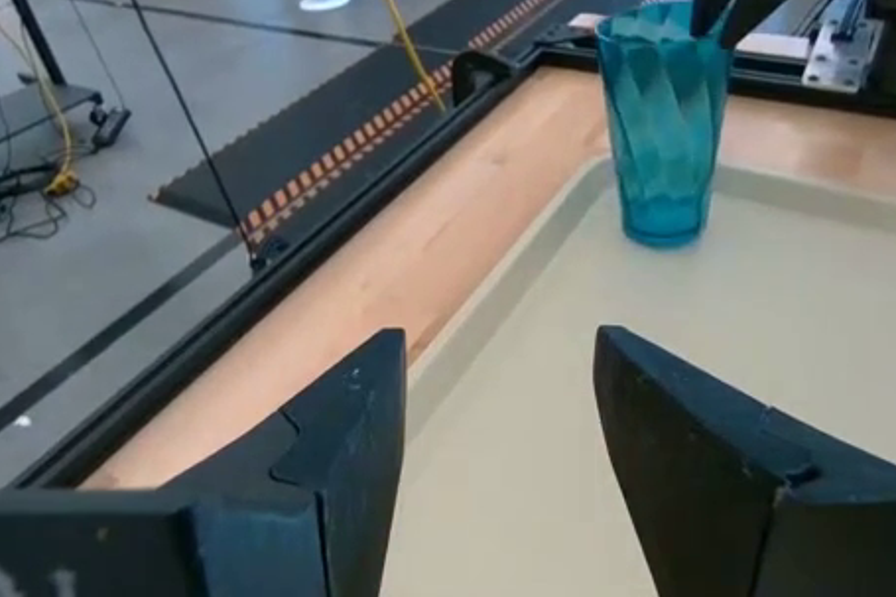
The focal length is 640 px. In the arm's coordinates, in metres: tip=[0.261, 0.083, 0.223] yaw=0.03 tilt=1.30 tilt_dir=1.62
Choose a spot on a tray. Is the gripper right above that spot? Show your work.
Tray: pixel (867, 306)
Spot straight below the gripper: below the image
Gap right in the image ≈ 0.256 m
Gap up in the image ≈ 0.240 m
Image right, in the arm's axes = (cos(yaw), sin(yaw)) = (cos(0.03), sin(0.03)) = (1.000, 0.030)
Image up, in the arm's axes = (-sin(yaw), cos(yaw)) = (-0.030, 1.000)
Move = gap right × image right + gap up × image up = 0.256 × (1.000, 0.030) + 0.240 × (-0.030, 1.000) = (0.249, 0.248) m
Target = tip + move = (0.261, 0.083) + (0.249, 0.248) = (0.510, 0.331) m
Distance to move = √(0.249² + 0.248²) = 0.351 m
Lined up (within 0.02 m)? 0.351 ≥ 0.02, so no
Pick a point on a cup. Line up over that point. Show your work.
Cup: pixel (662, 67)
Spot straight below the gripper: below the image
Gap right in the image ≈ 0.120 m
Gap up in the image ≈ 0.305 m
Image right, in the arm's axes = (cos(yaw), sin(yaw)) = (cos(0.03), sin(0.03)) = (1.000, 0.030)
Image up, in the arm's axes = (-sin(yaw), cos(yaw)) = (-0.030, 1.000)
Move = gap right × image right + gap up × image up = 0.120 × (1.000, 0.030) + 0.305 × (-0.030, 1.000) = (0.111, 0.309) m
Target = tip + move = (0.261, 0.083) + (0.111, 0.309) = (0.372, 0.392) m
Distance to move = √(0.111² + 0.309²) = 0.328 m
Lined up before moving (within 0.02 m)? 0.328 ≥ 0.02, so no
